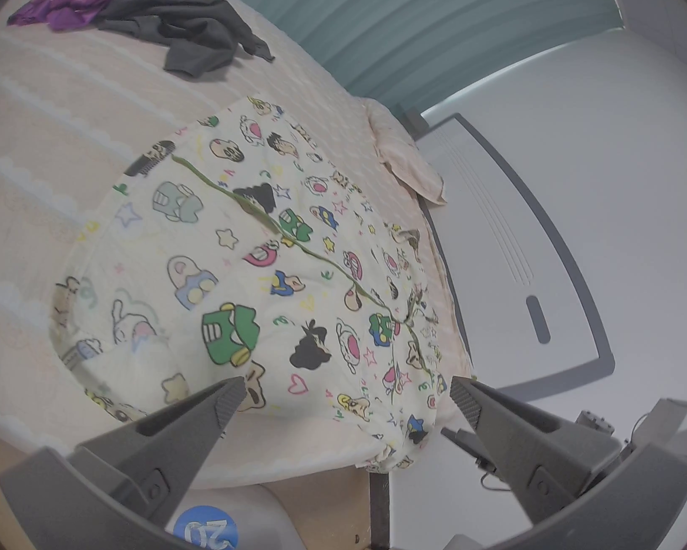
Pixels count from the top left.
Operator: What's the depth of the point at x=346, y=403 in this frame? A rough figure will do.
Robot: About 22 centimetres.
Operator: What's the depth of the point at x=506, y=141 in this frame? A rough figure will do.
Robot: About 79 centimetres.
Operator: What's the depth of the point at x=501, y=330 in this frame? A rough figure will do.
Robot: About 59 centimetres.
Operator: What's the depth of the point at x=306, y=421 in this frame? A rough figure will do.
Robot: About 18 centimetres.
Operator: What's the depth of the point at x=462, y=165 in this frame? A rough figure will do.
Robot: About 91 centimetres.
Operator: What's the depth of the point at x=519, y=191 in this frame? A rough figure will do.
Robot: About 68 centimetres.
